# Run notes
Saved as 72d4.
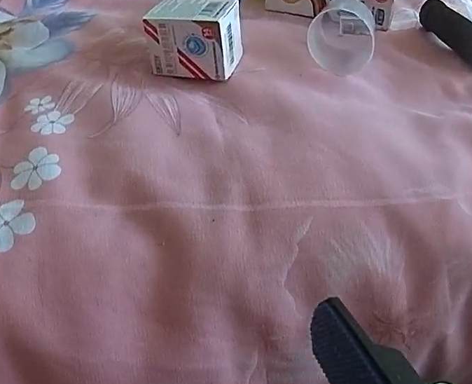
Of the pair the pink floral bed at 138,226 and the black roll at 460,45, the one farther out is the black roll.
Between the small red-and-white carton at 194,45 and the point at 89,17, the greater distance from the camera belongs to the point at 89,17.
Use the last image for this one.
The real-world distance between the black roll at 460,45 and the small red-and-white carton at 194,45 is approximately 233 millimeters.
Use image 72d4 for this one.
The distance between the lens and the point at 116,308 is 184 millimeters.
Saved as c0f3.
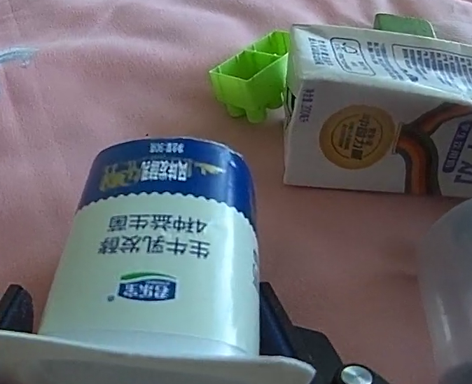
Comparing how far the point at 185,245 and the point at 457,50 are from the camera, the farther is the point at 457,50.
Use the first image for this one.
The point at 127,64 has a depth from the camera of 293 millimeters.
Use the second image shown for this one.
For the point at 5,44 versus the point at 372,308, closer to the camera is the point at 372,308.
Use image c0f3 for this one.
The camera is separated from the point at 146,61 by 180 millimeters.
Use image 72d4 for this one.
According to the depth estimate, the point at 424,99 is 286 millimeters from the camera.
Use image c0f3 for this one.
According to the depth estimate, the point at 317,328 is 122 millimeters from the camera.
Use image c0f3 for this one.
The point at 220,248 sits 85 millimeters from the camera.
